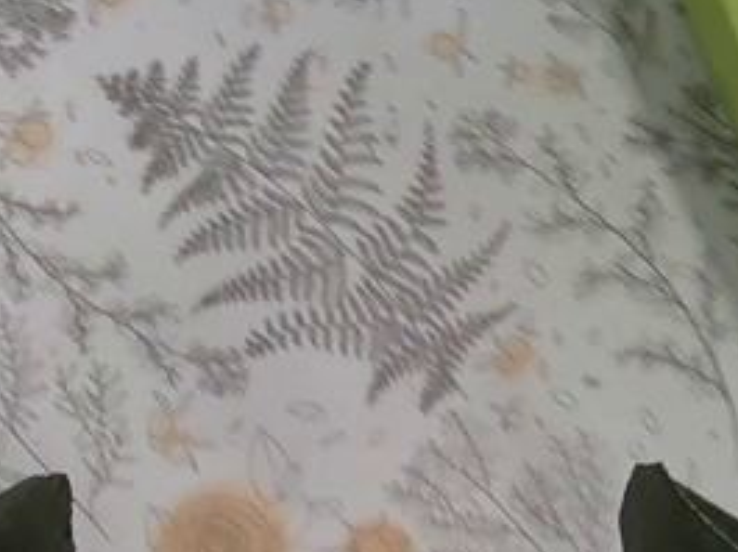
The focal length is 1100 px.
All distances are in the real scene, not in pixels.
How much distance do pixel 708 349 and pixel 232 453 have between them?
0.171 meters

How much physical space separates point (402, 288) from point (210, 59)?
10.0cm

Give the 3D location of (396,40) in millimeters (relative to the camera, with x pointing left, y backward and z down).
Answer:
(-9, -376, -79)

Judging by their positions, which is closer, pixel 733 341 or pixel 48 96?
pixel 48 96

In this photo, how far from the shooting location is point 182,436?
1.215ft

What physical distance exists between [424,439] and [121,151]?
0.142 m

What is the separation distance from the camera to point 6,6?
363 millimetres

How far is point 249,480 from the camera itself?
1.223 ft

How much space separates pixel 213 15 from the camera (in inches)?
14.57

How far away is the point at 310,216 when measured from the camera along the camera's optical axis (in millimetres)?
374

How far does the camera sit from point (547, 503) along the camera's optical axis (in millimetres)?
383

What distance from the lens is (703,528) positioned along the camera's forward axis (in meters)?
0.117

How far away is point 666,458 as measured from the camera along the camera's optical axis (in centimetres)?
38.7

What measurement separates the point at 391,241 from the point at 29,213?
0.398ft

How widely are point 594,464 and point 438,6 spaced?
167mm

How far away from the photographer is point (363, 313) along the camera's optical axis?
1.233ft

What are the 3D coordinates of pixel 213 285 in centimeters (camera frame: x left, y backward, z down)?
(5.3, -37.1, 0.4)

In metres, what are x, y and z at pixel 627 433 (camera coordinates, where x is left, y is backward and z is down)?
(-0.092, -0.385, 0.056)

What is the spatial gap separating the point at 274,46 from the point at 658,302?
0.522ft
